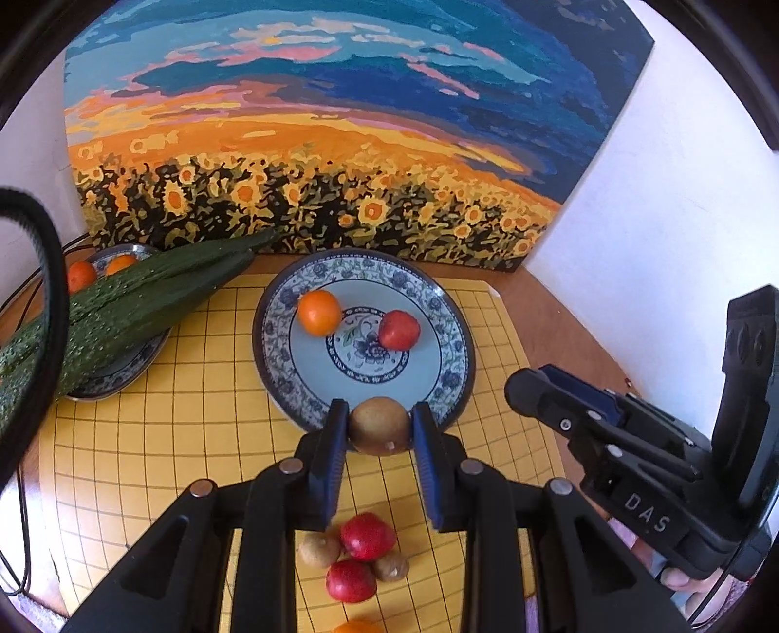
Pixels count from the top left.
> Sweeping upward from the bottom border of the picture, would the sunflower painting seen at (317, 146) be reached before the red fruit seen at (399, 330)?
No
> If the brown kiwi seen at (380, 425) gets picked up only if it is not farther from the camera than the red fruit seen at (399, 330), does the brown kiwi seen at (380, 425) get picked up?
Yes
